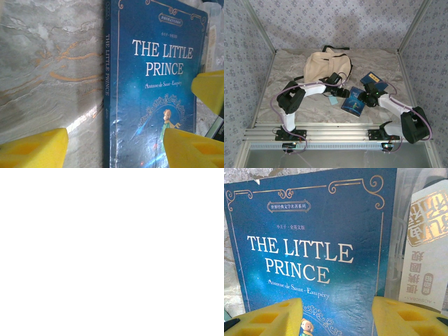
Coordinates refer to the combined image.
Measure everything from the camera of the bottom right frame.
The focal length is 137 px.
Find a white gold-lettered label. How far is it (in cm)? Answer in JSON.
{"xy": [427, 255], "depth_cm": 7.9}
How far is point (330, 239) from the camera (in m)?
0.095
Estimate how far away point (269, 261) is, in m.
0.122
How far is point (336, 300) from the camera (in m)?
0.106
